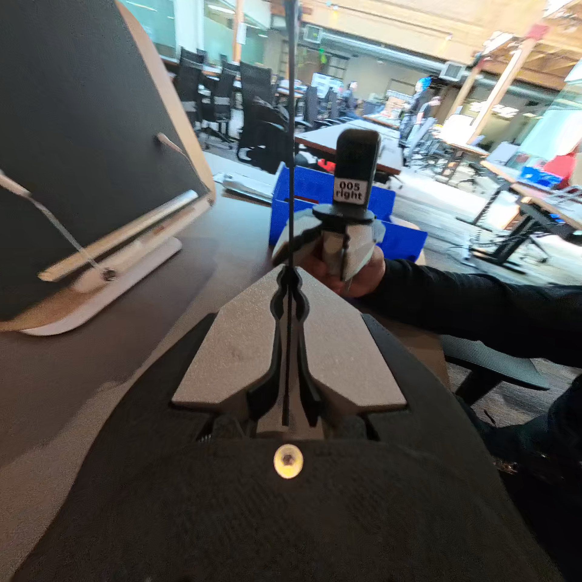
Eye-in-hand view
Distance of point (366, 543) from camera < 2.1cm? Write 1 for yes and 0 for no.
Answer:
0
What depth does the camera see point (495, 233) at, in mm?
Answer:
3451mm.
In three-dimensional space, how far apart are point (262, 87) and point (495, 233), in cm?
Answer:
355.3cm.
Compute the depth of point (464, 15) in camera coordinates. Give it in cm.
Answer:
483.3cm.
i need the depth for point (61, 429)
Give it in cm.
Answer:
19.3cm.
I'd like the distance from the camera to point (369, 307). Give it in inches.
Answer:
15.7in.
